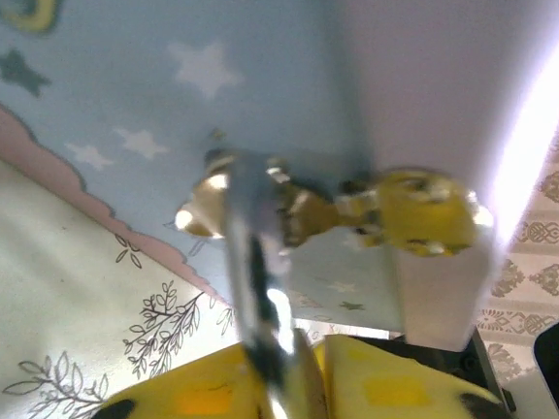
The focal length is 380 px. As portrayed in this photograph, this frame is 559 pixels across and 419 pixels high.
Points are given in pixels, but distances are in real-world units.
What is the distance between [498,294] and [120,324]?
62.4 cm

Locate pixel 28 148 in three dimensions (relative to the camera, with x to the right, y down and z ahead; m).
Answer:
(-0.038, -0.009, 0.058)

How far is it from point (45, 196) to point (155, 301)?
0.130 ft

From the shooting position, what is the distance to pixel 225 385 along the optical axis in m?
0.069

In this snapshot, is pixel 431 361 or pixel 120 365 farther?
pixel 431 361

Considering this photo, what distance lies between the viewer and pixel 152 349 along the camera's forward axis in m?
0.096

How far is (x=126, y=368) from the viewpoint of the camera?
88 mm

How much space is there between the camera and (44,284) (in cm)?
6.9

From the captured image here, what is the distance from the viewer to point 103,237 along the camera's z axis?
0.081 m

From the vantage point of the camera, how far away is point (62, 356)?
7.3cm

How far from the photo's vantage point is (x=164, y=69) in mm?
40

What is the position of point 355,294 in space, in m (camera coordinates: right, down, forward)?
(0.018, 0.020, 0.087)

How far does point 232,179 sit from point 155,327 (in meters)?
0.062

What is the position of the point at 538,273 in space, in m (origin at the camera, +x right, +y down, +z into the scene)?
(0.392, 0.098, 0.555)

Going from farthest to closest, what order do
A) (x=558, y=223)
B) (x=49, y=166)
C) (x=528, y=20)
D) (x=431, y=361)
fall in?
(x=558, y=223) → (x=431, y=361) → (x=49, y=166) → (x=528, y=20)

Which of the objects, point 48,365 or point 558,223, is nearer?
point 48,365

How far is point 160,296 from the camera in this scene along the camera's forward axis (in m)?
0.099

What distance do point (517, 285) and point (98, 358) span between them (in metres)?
0.636

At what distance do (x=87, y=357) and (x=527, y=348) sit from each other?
0.654 metres

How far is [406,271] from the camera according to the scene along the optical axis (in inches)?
2.70

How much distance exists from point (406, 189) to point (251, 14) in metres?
0.029

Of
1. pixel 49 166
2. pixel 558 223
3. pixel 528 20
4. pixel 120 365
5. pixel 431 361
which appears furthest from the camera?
pixel 558 223

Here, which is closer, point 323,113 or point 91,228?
point 323,113
